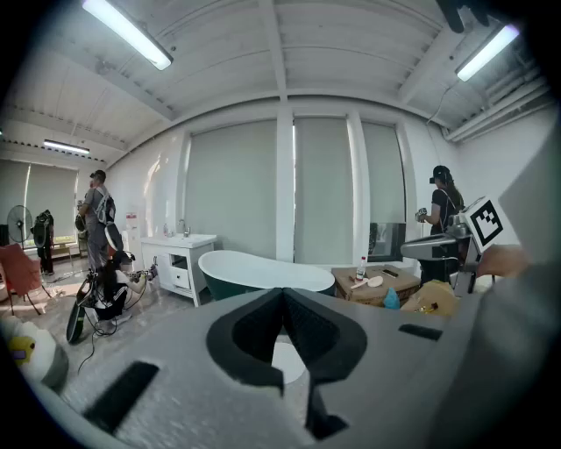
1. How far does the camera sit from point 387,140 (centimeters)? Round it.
151 centimeters
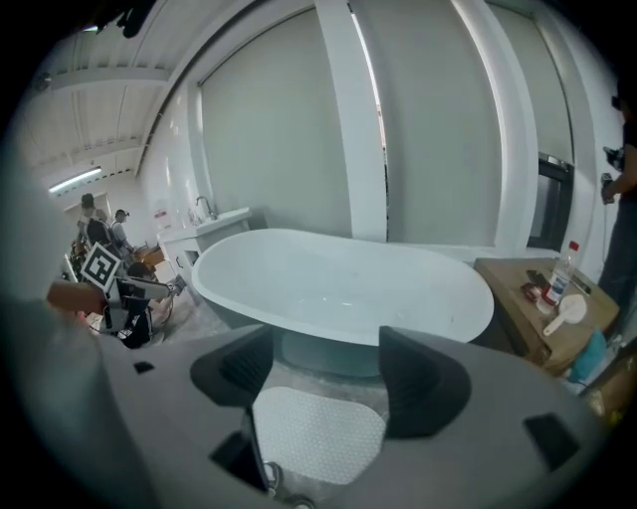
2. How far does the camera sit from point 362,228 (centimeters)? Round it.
88 centimeters
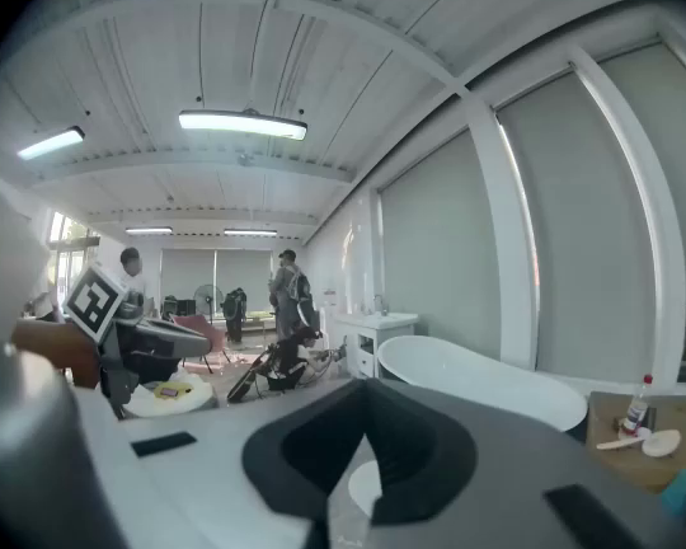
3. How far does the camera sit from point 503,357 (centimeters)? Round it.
97 centimeters
